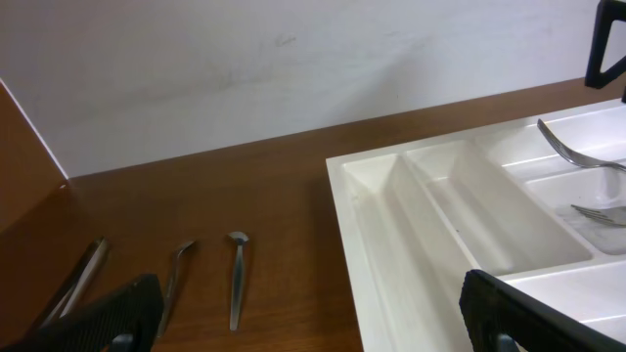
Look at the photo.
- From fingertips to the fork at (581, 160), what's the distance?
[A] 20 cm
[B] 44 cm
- B
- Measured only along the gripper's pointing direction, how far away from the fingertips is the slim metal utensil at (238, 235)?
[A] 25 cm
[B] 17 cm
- A
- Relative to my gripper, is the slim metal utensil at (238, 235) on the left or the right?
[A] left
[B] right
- A
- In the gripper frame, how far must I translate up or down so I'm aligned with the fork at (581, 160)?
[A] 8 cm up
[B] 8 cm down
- B
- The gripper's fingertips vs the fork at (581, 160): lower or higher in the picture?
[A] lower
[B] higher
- A
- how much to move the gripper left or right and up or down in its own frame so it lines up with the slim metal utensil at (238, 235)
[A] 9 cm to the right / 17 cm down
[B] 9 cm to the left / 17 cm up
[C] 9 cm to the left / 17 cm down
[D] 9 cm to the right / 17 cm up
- C
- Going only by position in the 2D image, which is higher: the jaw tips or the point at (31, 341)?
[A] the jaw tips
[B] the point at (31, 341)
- A
